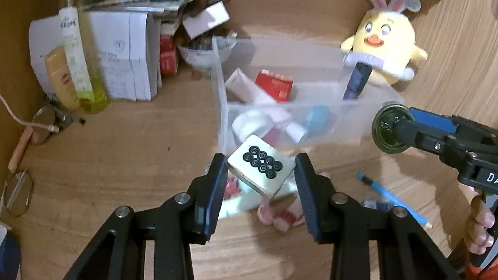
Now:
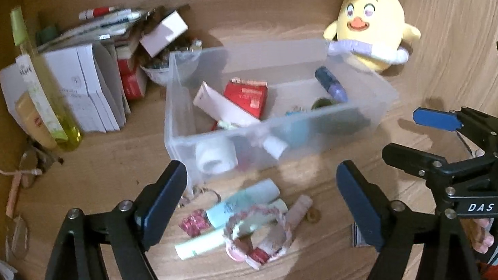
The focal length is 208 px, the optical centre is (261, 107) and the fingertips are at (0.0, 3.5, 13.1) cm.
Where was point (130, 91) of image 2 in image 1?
[165, 66]
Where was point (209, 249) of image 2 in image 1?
[239, 213]
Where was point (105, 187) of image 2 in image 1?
[131, 151]
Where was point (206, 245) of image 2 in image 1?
[236, 208]
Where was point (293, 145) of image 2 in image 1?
[311, 132]
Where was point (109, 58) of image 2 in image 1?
[154, 31]
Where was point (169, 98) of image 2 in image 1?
[219, 73]
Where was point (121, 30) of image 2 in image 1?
[174, 6]
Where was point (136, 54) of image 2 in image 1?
[176, 33]
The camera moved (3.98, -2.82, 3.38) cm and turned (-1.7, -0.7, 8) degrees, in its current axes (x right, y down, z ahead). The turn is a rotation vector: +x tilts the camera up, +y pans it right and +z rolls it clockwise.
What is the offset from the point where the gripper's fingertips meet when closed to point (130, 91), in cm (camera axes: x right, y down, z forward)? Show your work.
Match in image 1: (165, 66)
Lens distortion: too large to triangulate
Estimated depth: about 26.9 cm
Right of the camera: about -20.0 cm
Down from the camera: about -2.4 cm
Offset = (right, down, depth) - fingertips = (-20.0, -2.4, 26.9) - (0.0, 3.5, 13.1) = (-20.0, -5.9, 13.8) cm
If I closed now, would that point be between the fingertips? no
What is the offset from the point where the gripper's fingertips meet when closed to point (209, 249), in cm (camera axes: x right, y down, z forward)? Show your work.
Match in image 1: (239, 213)
Lens distortion: too large to triangulate
Estimated depth: about 14.4 cm
Right of the camera: about -4.5 cm
Down from the camera: about 12.3 cm
Offset = (right, down, depth) - fingertips = (-4.5, 12.3, 14.4) - (0.0, 3.5, 13.1) = (-4.5, 8.8, 1.3) cm
If I closed now, would that point be between the fingertips? no
